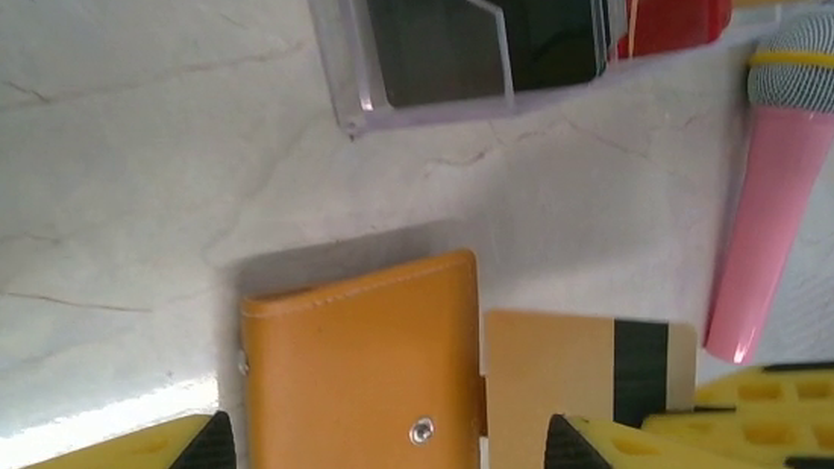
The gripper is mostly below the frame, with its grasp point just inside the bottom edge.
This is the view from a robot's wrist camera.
how do i move the hand so it points straight at the pink microphone seen at (810, 75), left/right and up/down
1: right by 193 millimetres and up by 15 millimetres 2: left by 193 millimetres and up by 15 millimetres
1
Teleop here — fingers closer to the orange leather card holder seen at (366, 383) or the pink cylinder seen at (790, 137)?
1: the orange leather card holder 2: the pink cylinder
1
How far in the gripper's pointing direction does the pink microphone seen at (810, 75) lie beyond the fingertips?
1: 201 millimetres 2: 293 millimetres
1
